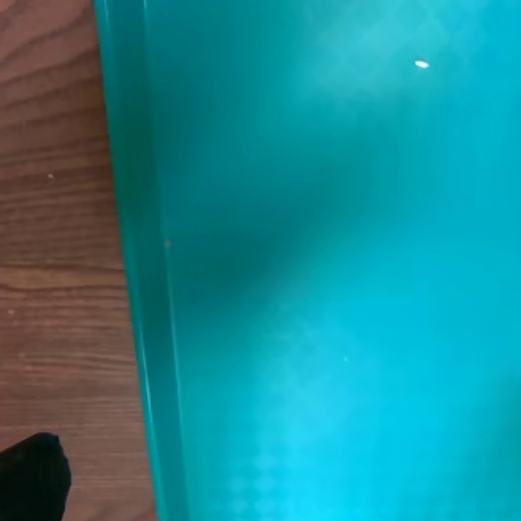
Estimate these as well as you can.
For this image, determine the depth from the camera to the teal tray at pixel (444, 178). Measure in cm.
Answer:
~24.4 centimeters.
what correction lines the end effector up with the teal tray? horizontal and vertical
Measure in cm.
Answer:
6.2 centimeters right, 0.8 centimeters up.
